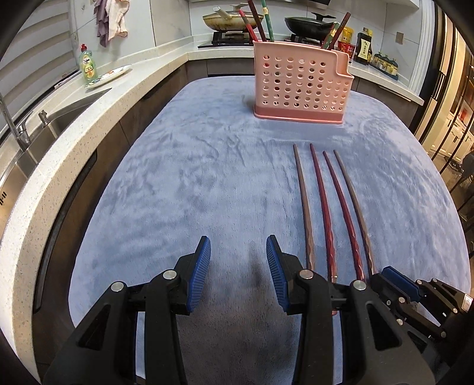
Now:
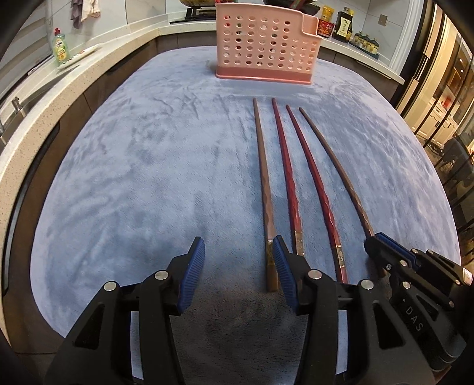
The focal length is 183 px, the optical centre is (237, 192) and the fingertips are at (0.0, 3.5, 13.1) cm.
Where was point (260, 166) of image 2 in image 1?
[304, 218]
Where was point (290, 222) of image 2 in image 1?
[328, 268]
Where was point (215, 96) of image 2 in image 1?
[258, 140]
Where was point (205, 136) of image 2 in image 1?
[253, 185]
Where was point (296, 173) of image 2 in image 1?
[334, 224]
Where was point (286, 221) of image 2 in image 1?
[325, 268]
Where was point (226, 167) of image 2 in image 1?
[275, 218]
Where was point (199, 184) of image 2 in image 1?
[252, 235]
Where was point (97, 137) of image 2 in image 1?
[141, 174]
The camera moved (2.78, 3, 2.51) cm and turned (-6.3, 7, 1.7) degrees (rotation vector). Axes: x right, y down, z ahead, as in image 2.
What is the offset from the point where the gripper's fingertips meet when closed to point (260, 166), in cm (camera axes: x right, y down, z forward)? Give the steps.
Match in image 1: (304, 218)
Lens distortion: small
Corrected for the turn = (304, 218) rotated by (6.3, -7, -1.7) degrees = (280, 196)
Disparity in y = 196 - 166 = 30 px
Pixels from centre = 196 - 192 = 4 px
Depth = (focal length × move down - pixels from centre × move ahead) / disparity = (183 × 3 - 4 × 2.51) / 30 = (549 - 10.04) / 30 = 538.96 / 30 = 18.0 cm
Right of the camera = (x - centre x) × depth / focal length = (260 - 237) × 18.0 / 183 = 2.3 cm
Down from the camera = (y - centre y) × depth / focal length = (166 - 192) × 18.0 / 183 = -2.6 cm
Offset = (right, down, depth) - fingertips = (2.3, -2.6, 18.0) - (0.0, 3.5, 13.1) = (2.3, -6.1, 4.9) cm
Would closing now pinch that exact spot? no
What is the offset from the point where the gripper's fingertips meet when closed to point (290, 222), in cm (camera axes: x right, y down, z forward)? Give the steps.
Match in image 1: (328, 268)
Lens distortion: too large to triangulate
Depth by eye ≈ 14.5 cm
Right of the camera ≈ 4.4 cm
Down from the camera ≈ 2.5 cm
Offset = (right, down, depth) - fingertips = (4.4, 2.5, 14.5) - (0.0, 3.5, 13.1) = (4.4, -1.0, 1.4) cm
Would closing now pinch that exact spot? no
